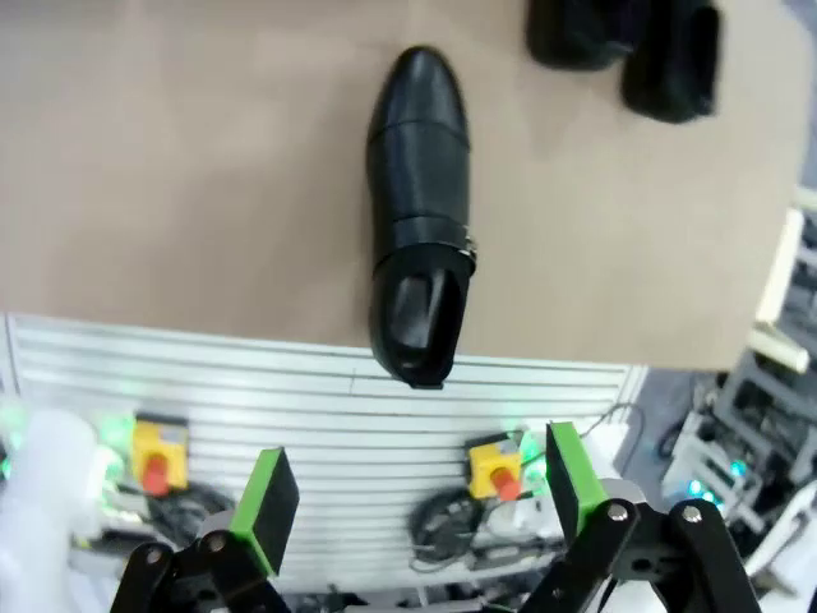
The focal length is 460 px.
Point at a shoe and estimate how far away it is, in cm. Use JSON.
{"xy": [418, 147], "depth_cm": 32.9}
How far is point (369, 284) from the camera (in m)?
0.41
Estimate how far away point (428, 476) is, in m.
0.72
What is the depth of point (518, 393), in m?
0.70
